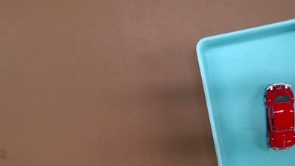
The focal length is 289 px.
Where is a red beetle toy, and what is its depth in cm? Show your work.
Location: (281, 117)
Edges: (279, 84), (282, 149)
Apparent span = √((282 - 279)² + (149 - 84)²) = 65 px
True span ≈ 10.8 cm
Depth = focal length × true span / apparent span = 289 × 10.8 / 65 = 48.0 cm
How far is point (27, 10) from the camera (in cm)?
49.6
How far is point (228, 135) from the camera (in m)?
0.516
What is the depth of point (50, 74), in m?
0.519
